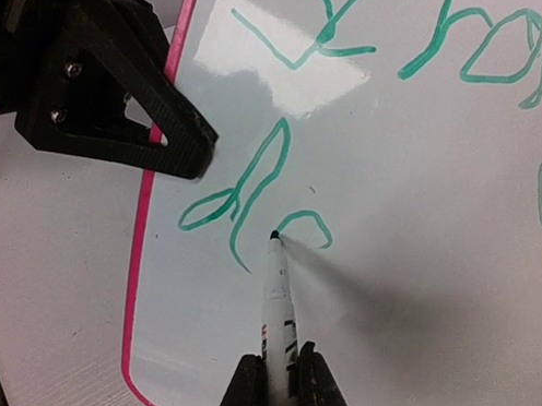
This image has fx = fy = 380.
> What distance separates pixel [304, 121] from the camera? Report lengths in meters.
Somewhere near 0.120 meters.
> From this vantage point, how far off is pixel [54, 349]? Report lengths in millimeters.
It's roughly 244 millimeters from the lens.
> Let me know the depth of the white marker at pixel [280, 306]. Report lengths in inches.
4.1 inches.
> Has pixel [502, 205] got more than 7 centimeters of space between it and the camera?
yep
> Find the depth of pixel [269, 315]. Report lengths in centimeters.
About 10.1 centimeters.
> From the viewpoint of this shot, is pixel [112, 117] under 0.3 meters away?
yep
